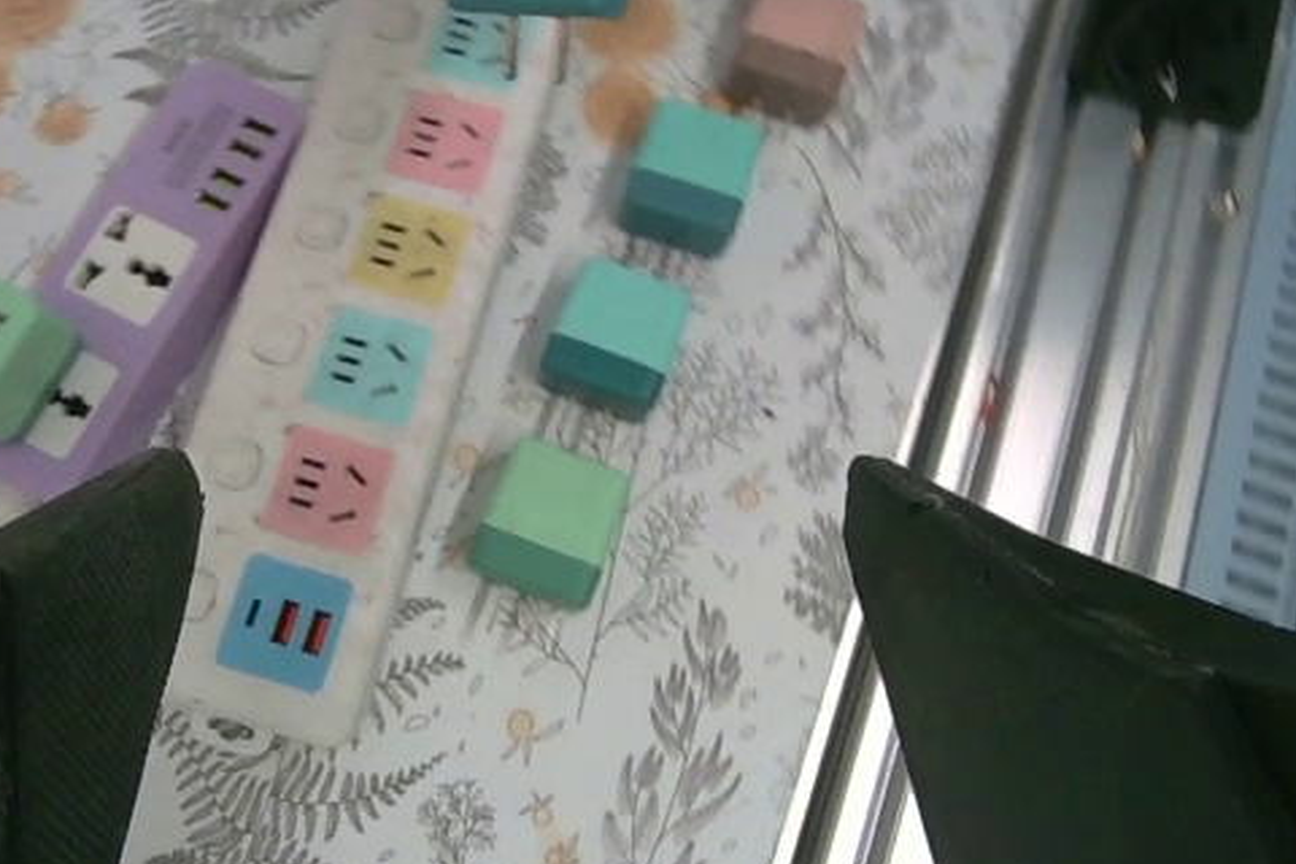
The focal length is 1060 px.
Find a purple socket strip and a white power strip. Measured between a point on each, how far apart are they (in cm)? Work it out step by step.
Purple socket strip: at (149, 265), depth ≈ 35.2 cm
White power strip: at (330, 406), depth ≈ 33.9 cm
Offset in the image plane ≈ 7.8 cm
Depth offset = 35.2 − 33.9 = 1.3 cm
Total distance = √(offset in the image plane² + depth offset²) = √(7.8² + 1.3²) = 7.9 cm
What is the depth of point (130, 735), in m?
0.12
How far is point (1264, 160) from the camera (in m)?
0.40
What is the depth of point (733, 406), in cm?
37.2
